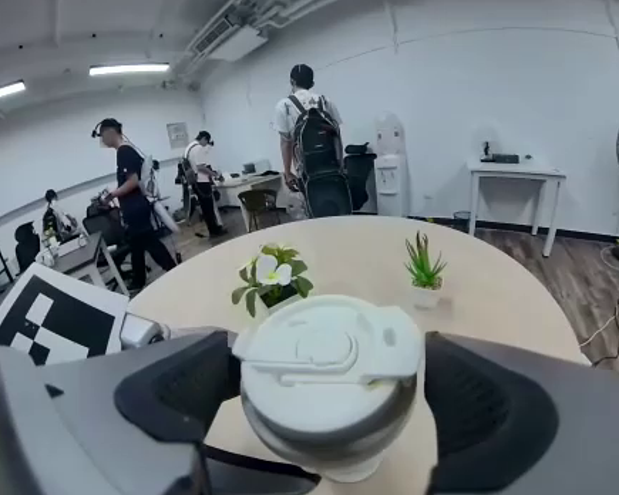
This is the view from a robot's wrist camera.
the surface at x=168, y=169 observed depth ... 368.7 centimetres
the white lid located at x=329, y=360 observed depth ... 8.5 centimetres
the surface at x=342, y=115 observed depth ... 242.3 centimetres
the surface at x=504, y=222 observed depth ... 183.1 centimetres
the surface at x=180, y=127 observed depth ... 387.5 centimetres
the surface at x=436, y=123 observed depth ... 186.5 centimetres
